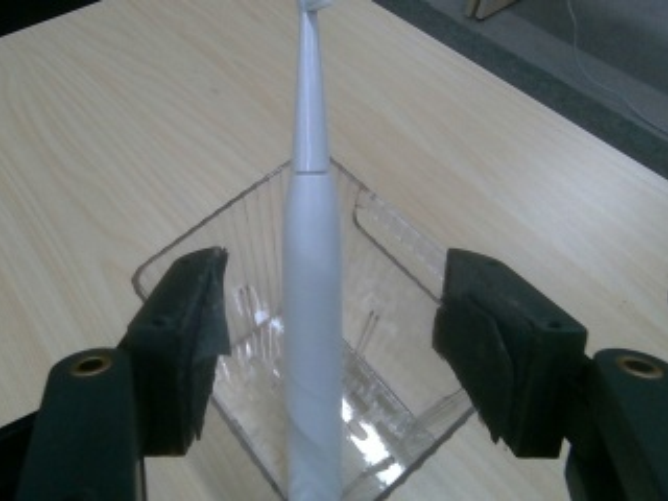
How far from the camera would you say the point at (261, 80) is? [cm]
Roughly 38.1 centimetres from the viewpoint.
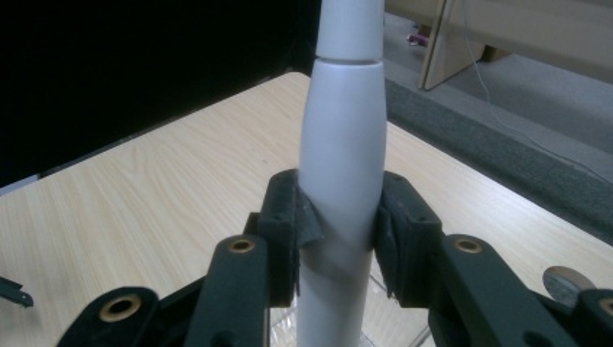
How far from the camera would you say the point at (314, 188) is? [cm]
Roughly 8.7 centimetres from the viewpoint.
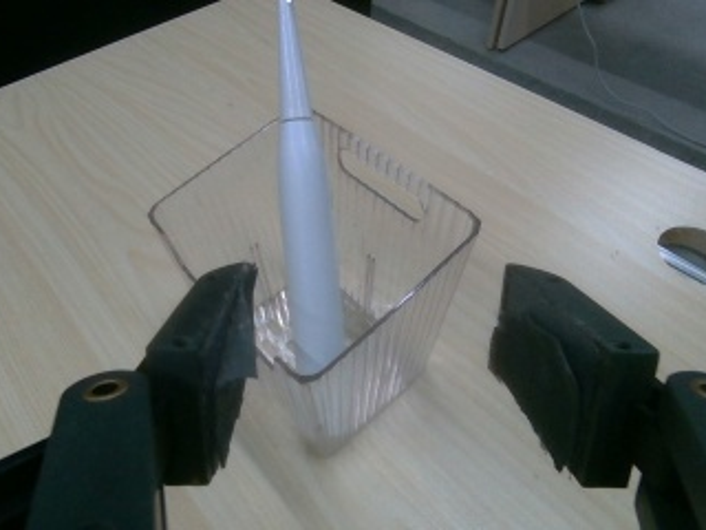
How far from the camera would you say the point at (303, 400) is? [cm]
Roughly 17.4 centimetres from the viewpoint.
